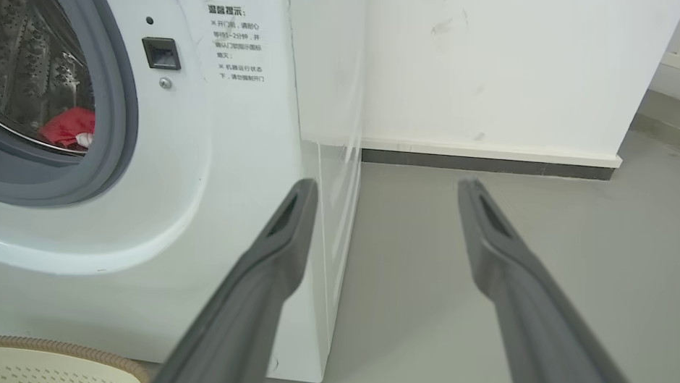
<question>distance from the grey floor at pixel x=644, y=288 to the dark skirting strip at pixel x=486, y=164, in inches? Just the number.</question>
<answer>17.4</answer>
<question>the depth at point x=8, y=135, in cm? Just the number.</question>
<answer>45.7</answer>
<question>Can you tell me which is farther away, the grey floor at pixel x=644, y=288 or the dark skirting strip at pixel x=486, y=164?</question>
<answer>dark skirting strip</answer>
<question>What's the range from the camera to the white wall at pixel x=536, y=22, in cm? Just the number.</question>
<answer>69.5</answer>
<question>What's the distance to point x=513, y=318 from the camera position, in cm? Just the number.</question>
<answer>7.3</answer>
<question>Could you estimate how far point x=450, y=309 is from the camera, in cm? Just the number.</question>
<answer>63.4</answer>
